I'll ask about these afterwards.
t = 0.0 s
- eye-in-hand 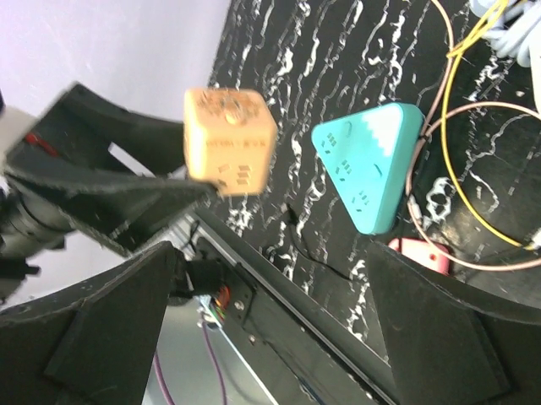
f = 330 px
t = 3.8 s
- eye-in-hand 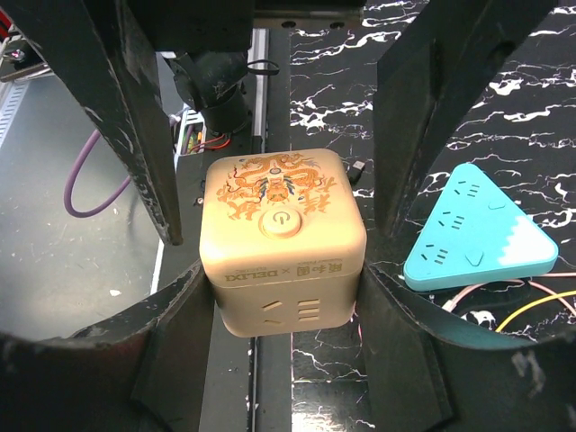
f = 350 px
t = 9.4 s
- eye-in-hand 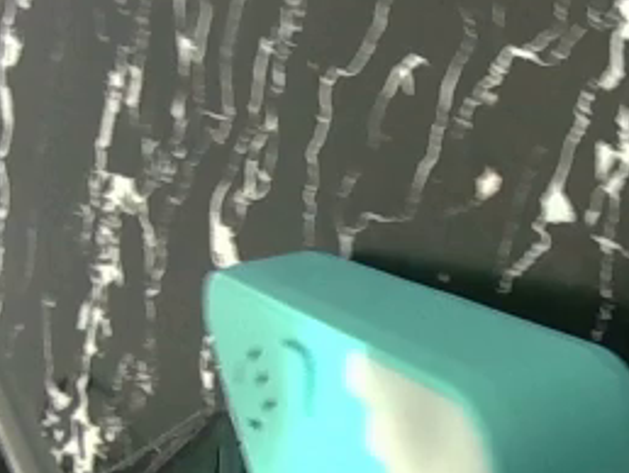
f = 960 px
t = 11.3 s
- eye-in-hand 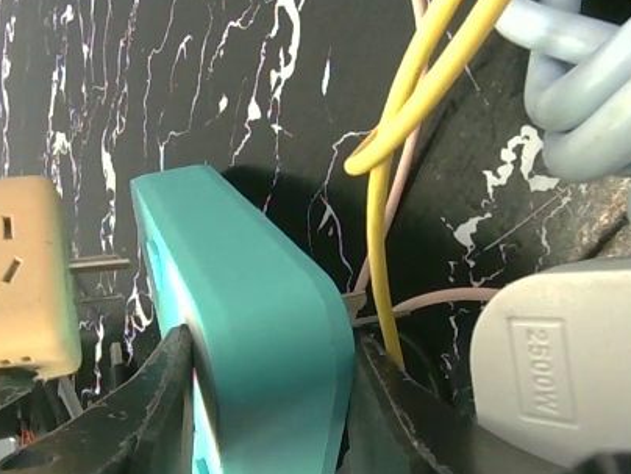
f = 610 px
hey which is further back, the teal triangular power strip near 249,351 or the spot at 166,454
teal triangular power strip near 249,351
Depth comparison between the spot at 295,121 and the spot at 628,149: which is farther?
spot at 295,121
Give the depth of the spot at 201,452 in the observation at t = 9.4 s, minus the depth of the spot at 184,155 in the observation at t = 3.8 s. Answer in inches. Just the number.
-14.8
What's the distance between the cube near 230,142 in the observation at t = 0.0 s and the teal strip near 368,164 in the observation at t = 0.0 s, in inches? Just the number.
7.2
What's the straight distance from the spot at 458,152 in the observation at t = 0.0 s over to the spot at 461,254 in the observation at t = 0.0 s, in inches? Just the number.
3.8
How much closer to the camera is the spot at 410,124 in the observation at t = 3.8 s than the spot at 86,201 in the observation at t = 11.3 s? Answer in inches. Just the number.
9.4
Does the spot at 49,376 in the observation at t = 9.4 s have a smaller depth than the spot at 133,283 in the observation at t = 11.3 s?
no
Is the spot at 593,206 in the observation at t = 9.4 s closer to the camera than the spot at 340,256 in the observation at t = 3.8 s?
no
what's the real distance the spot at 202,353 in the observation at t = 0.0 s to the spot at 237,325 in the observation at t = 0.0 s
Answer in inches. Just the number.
5.4
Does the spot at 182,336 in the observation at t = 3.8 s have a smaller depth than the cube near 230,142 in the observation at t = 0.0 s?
yes
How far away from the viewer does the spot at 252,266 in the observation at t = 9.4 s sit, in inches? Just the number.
9.5
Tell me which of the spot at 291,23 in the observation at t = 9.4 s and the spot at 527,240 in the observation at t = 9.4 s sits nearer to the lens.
spot at 527,240 in the observation at t = 9.4 s
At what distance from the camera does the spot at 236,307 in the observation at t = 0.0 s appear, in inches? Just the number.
21.5
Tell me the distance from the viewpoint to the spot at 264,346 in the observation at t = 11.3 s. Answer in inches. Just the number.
4.7
